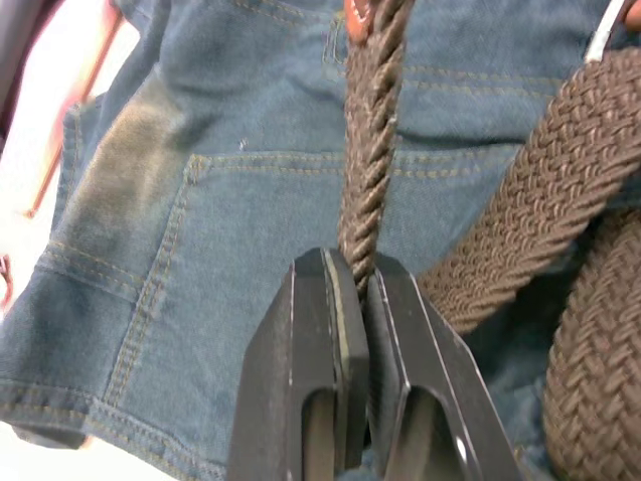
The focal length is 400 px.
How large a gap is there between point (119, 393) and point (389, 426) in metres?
0.180

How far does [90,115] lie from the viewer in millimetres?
270

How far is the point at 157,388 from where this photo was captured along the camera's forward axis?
0.626 feet

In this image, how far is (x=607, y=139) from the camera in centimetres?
10.1

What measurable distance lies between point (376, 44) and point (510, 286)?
2.64 inches

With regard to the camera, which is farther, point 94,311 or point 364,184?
point 94,311

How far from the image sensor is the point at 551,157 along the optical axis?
109 millimetres

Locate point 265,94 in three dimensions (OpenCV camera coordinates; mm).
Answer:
(-29, -77, 208)

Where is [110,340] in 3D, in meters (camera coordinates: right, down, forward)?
(-0.108, 0.051, 0.202)

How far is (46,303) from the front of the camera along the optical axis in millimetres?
198

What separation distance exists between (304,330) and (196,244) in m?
0.153

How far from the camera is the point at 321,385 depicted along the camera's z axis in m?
0.056

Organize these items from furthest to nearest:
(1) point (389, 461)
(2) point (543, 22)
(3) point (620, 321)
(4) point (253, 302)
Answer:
1. (4) point (253, 302)
2. (2) point (543, 22)
3. (3) point (620, 321)
4. (1) point (389, 461)

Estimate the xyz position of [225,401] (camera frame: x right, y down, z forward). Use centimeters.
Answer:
(-4.3, 7.2, 17.8)

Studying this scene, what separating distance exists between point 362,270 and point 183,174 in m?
0.168

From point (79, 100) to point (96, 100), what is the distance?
23mm

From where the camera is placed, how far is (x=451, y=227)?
0.148m

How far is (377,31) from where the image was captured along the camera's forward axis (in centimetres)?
7.2

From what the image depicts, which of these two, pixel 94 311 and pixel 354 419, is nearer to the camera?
pixel 354 419

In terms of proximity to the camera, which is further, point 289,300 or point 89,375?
point 89,375

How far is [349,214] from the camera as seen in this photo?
8.1 centimetres

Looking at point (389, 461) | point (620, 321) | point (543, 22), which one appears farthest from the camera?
point (543, 22)
